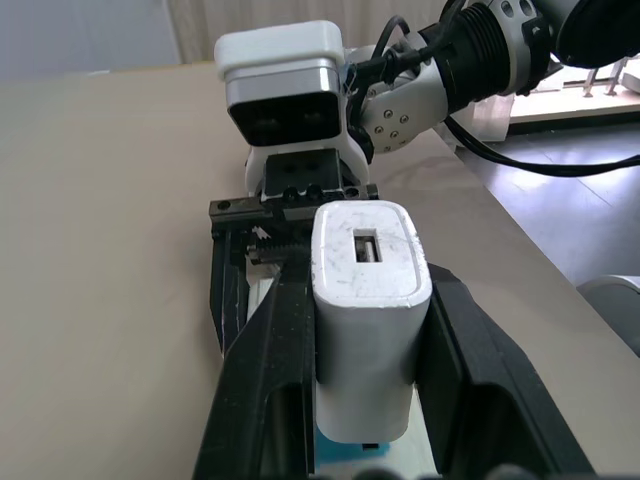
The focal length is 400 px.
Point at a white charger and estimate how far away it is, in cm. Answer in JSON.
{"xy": [365, 301], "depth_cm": 7.2}
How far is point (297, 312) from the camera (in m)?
0.073
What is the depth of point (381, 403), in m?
0.087
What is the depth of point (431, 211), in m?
0.270
